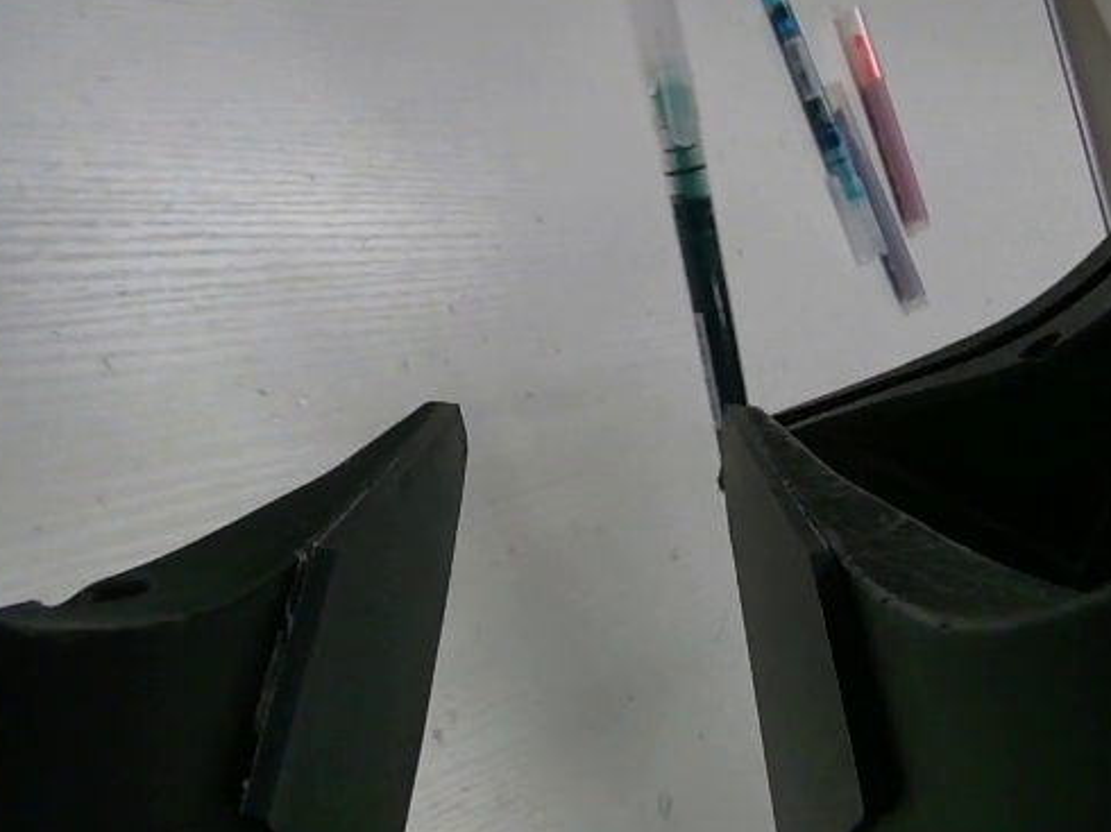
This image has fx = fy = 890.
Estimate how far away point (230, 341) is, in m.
0.25
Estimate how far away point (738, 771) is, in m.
0.32
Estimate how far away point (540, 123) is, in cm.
32.7
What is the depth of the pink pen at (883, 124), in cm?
47.0
